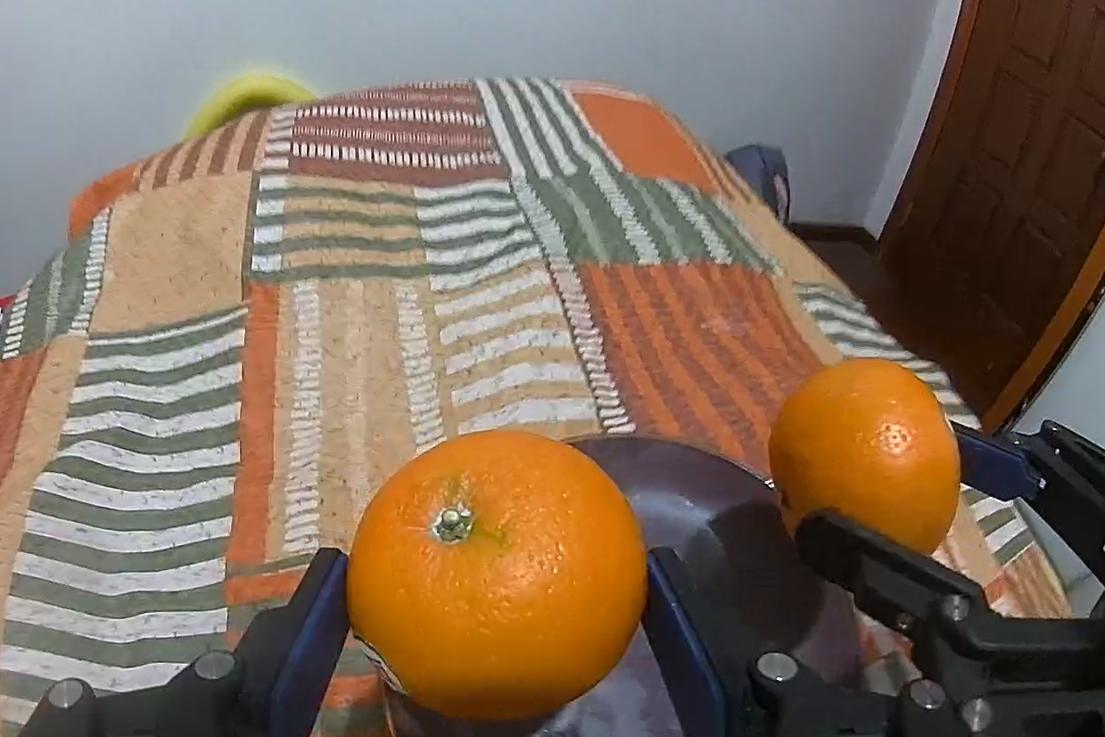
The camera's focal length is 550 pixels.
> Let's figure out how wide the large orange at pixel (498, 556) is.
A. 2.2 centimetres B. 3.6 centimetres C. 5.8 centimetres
C. 5.8 centimetres
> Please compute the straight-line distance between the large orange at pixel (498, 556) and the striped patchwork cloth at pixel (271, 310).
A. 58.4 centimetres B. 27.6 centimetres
B. 27.6 centimetres
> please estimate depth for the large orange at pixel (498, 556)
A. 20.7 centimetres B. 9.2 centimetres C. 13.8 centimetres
B. 9.2 centimetres
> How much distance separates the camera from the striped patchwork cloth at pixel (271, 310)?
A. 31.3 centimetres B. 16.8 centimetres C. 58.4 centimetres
A. 31.3 centimetres
